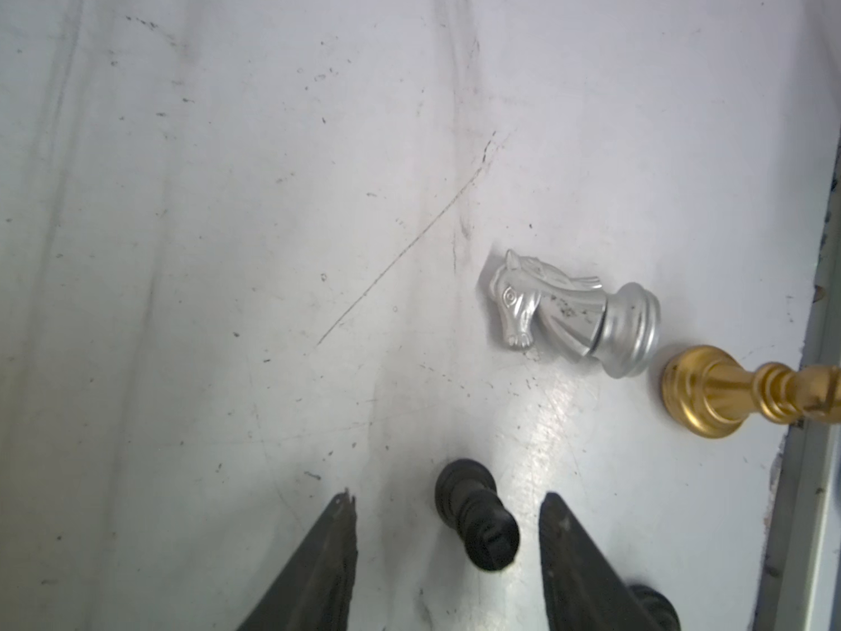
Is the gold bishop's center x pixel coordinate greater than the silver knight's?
Yes.

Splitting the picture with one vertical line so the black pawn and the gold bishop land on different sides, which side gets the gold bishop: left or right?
Right.

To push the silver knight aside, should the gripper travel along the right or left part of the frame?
Right.

